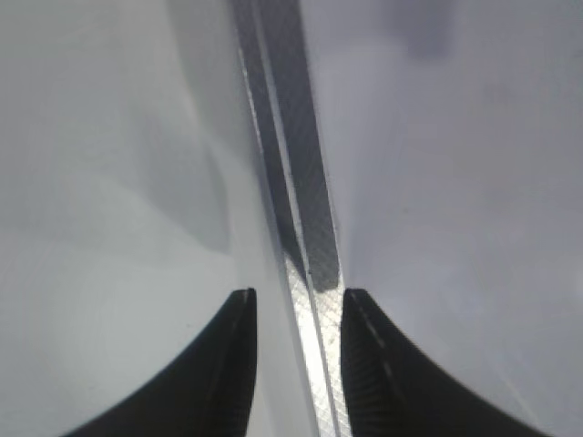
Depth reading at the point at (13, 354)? About 164 millimeters from the camera.
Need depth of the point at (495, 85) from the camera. Roughly 143 millimeters.
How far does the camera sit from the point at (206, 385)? The camera is 74 millimeters from the point at (206, 385).
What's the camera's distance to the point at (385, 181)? That's 151 millimeters.
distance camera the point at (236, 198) It's about 149 millimeters away.
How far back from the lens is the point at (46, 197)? Roughly 146 millimeters from the viewpoint.
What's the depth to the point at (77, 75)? The depth is 133 millimeters.
